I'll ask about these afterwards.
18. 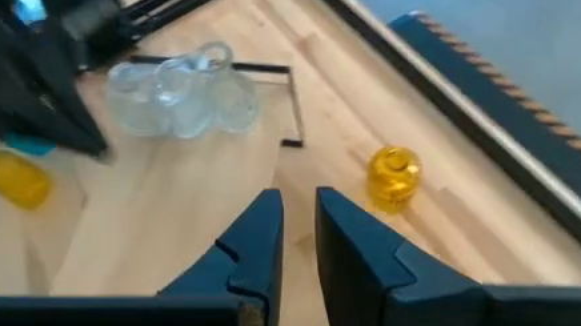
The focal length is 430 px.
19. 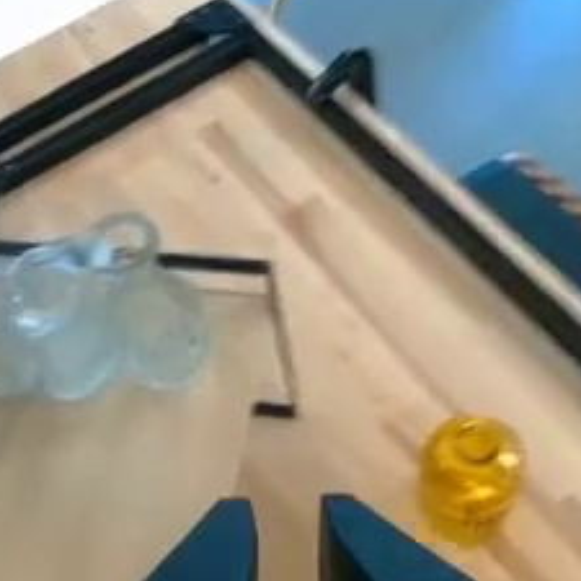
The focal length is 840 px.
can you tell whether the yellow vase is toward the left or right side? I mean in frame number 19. Right.
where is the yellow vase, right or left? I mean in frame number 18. Right.
